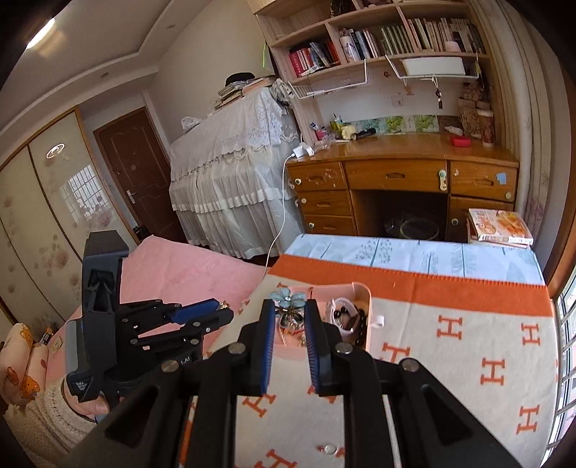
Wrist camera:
Query: Let me know the depth of point (475,255). (Unit: meters) Tell me briefly.
Result: Estimated at 0.35 meters.
Query: Which would the camera see as farther away: point (177,179) or point (208,169)? Tell me briefly.
Result: That would be point (177,179).
Query: Work out how far point (201,236) is from point (208,169). (Unit: meters) Tell me briefly.
Result: Just about 0.84 meters.
